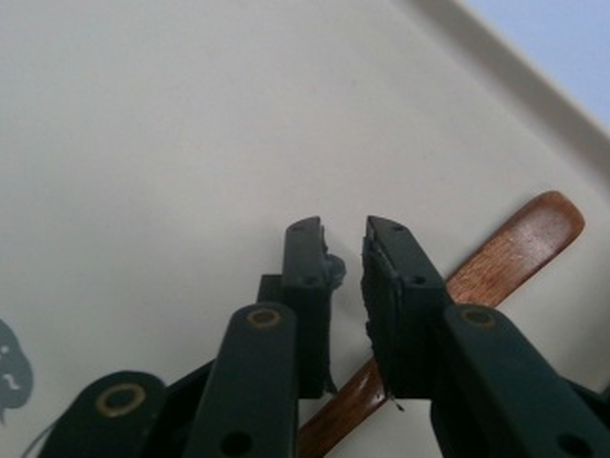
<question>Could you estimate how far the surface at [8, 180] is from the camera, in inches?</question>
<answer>Roughly 5.4 in.</answer>
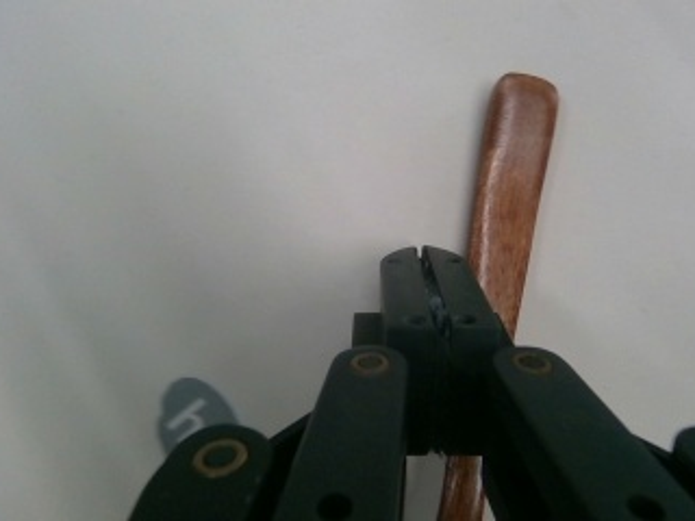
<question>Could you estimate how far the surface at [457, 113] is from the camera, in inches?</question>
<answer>Roughly 4.7 in.</answer>
